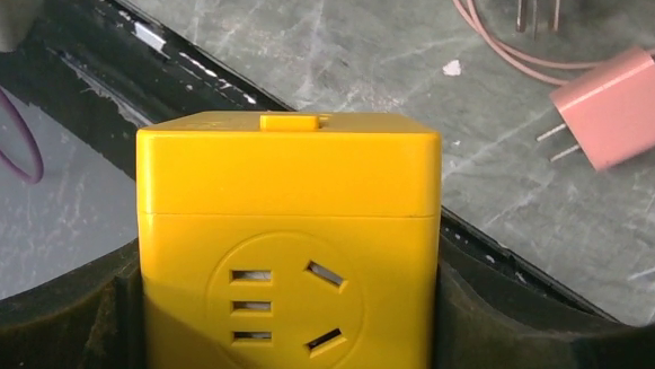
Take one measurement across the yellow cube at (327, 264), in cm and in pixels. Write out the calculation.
Physical size ≈ 5.7 cm
Opposite edges: (139, 263), (436, 266)
Size in pixels = √((436 − 139)² + (266 − 263)²) = 297 px
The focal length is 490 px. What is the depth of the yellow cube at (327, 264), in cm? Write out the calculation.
Distance from the camera = focal length × physical size ÷ size in pixels = 490 × 5.7 ÷ 297 = 9.4 cm
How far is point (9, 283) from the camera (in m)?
0.521
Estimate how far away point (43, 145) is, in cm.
43.3
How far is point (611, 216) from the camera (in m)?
0.255
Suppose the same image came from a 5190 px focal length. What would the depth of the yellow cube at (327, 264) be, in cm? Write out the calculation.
Distance from the camera = focal length × physical size ÷ size in pixels = 5190 × 5.7 ÷ 297 = 99.6 cm
